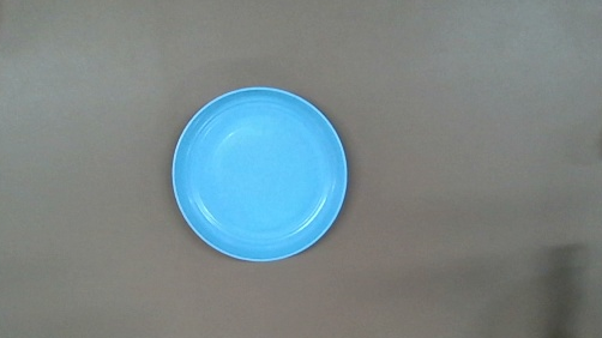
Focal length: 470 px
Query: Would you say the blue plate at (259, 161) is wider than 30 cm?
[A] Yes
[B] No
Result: [B] No
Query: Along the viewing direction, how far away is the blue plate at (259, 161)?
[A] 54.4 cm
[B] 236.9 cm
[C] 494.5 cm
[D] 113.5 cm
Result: [A] 54.4 cm
